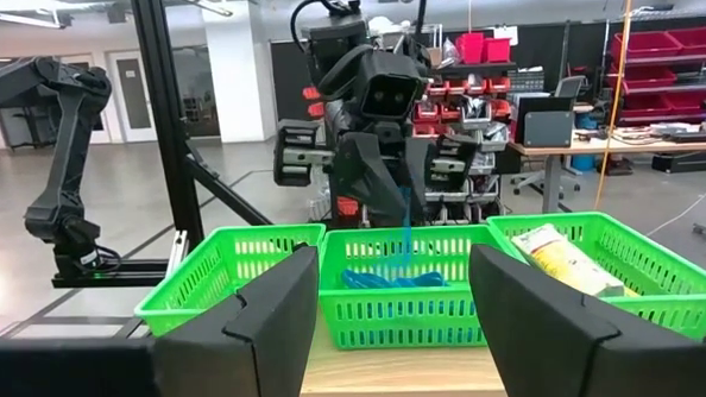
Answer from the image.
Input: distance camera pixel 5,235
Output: ~319.7 centimeters
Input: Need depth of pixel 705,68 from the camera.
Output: ~337.7 centimeters
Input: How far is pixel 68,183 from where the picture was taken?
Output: ~68.3 centimeters
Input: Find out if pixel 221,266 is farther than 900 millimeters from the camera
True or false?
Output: false
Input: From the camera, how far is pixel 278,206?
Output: ~330.7 centimeters
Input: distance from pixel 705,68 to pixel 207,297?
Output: ~466.7 centimeters
